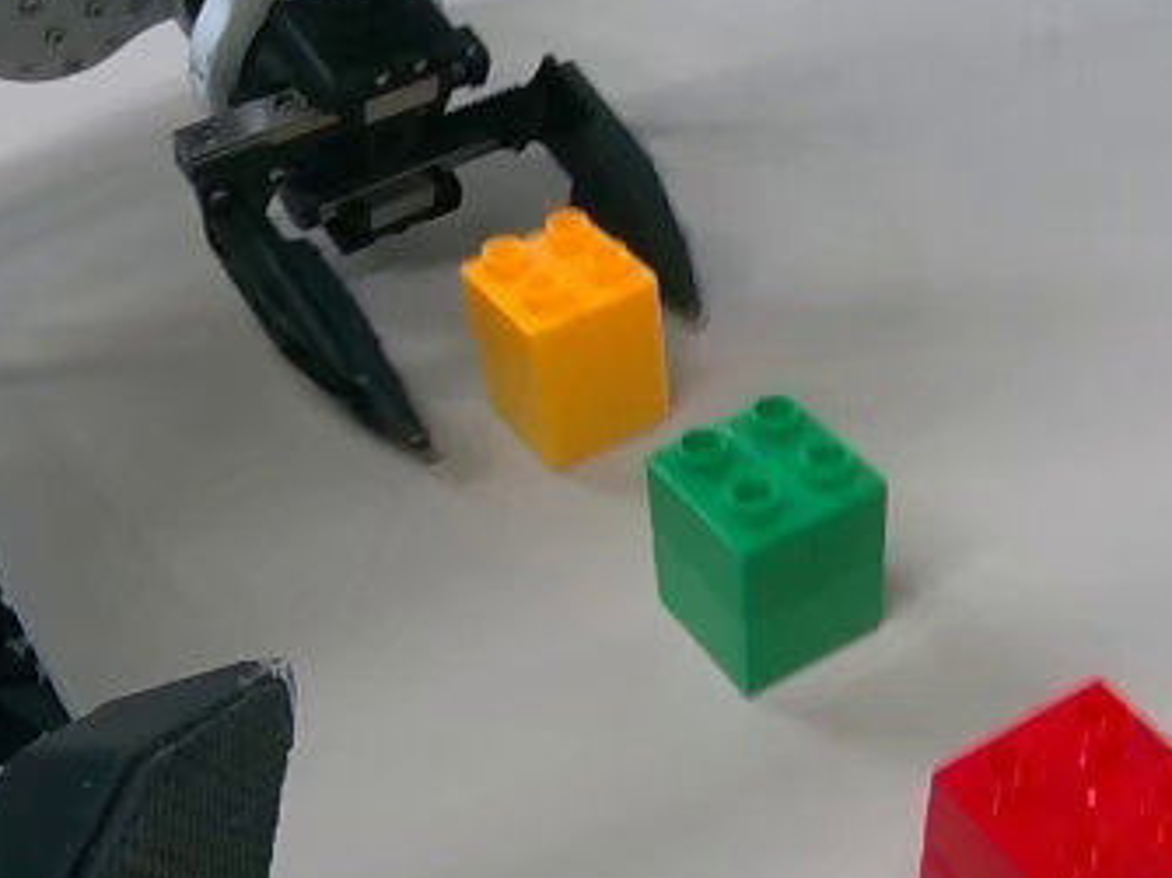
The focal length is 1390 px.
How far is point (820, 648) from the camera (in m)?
0.244
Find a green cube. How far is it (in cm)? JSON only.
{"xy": [767, 508], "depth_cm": 22.4}
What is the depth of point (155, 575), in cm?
28.1
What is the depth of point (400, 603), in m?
0.268
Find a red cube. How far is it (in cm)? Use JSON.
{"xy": [1086, 851], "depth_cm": 17.5}
